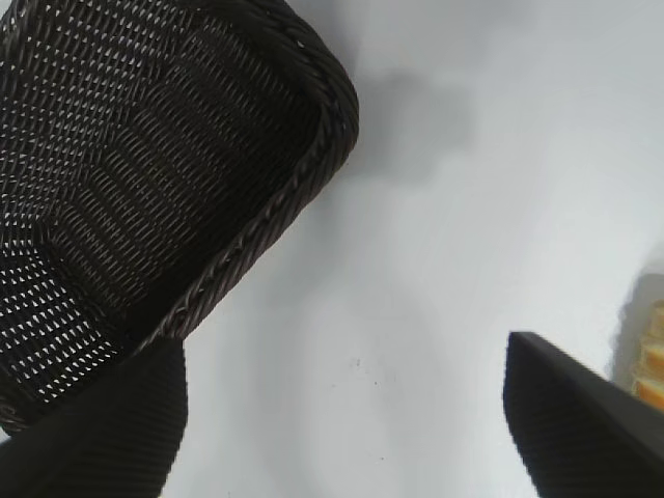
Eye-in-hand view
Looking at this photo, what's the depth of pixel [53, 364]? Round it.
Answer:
That's 33 centimeters.
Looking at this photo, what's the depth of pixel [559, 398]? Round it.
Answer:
That's 9 centimeters.
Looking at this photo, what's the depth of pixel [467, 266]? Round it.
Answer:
That's 30 centimeters.
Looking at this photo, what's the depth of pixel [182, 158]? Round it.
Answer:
That's 35 centimeters.
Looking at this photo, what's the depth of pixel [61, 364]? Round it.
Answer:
That's 33 centimeters.
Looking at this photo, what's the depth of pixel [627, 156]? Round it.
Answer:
That's 27 centimeters.
